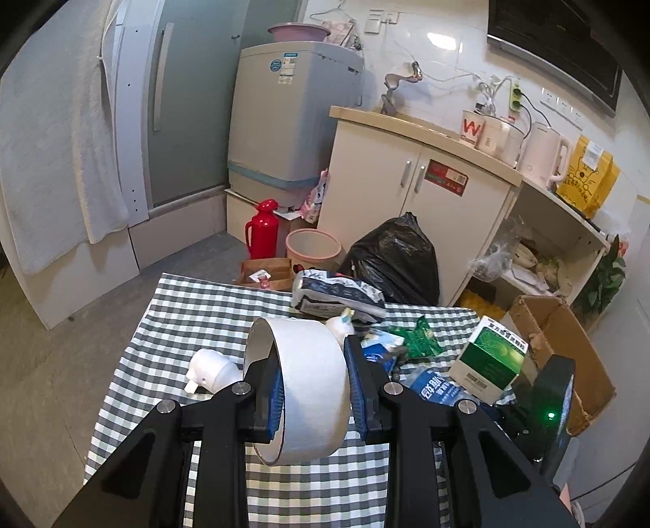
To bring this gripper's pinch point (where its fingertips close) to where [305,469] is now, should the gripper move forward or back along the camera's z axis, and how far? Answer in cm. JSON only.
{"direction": "forward", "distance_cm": 6.8}

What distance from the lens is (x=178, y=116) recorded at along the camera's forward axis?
0.830m

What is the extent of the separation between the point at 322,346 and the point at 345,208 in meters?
0.983

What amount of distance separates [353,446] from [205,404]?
220mm

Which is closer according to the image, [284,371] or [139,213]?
[284,371]

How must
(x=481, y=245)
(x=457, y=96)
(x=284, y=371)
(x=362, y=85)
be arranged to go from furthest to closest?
(x=362, y=85)
(x=457, y=96)
(x=481, y=245)
(x=284, y=371)

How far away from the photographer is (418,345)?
1.046 feet

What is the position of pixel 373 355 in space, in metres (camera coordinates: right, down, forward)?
(0.073, 0.097, 0.299)

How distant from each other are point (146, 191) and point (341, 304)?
43.37 inches

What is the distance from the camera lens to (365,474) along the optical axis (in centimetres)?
20.0

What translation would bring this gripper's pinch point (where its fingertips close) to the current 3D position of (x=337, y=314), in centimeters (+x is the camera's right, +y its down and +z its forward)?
(3.0, 1.2, 20.0)

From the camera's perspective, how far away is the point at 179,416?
0.063m

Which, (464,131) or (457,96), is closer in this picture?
(464,131)

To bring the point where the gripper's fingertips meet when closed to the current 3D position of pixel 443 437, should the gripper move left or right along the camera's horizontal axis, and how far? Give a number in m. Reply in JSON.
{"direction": "right", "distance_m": 0.042}

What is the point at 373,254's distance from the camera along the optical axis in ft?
2.898

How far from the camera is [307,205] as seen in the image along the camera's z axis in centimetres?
110.5

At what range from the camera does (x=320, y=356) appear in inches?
3.94

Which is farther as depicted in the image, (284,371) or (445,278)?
(445,278)

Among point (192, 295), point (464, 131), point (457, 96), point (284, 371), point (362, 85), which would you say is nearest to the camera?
point (284, 371)

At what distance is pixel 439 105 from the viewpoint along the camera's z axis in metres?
0.886

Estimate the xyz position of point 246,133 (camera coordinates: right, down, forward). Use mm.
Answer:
(-319, -679, 997)

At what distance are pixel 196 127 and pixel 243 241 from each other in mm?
694

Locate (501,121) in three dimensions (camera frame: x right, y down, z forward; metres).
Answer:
(0.607, -0.510, 0.519)

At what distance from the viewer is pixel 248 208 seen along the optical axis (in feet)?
4.007

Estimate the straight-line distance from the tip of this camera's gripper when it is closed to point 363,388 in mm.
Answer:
53

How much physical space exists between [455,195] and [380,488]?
0.847 meters

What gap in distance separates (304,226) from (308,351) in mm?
1111
